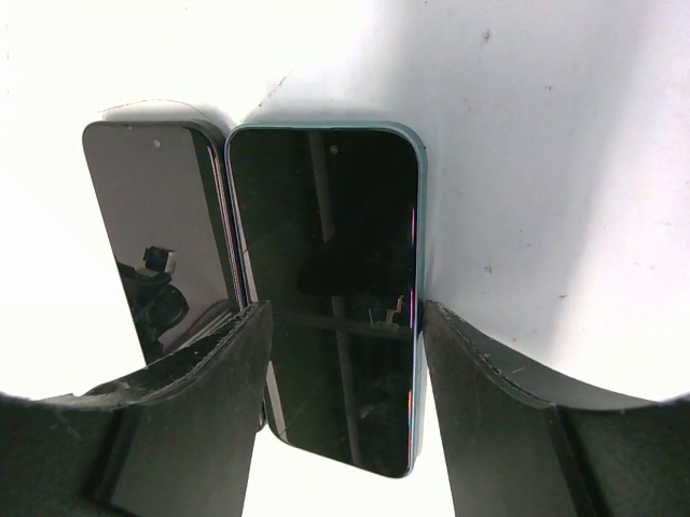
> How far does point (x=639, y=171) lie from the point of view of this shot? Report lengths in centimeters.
10.9 centimeters, roughly.
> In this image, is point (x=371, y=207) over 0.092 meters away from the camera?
yes
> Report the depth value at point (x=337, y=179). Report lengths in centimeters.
13.5 centimeters or so.
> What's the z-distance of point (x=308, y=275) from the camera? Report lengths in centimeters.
15.3 centimeters, roughly.
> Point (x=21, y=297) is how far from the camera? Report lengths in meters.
0.248 meters.
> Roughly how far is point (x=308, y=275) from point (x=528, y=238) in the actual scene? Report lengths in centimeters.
My estimate is 7.5 centimeters.
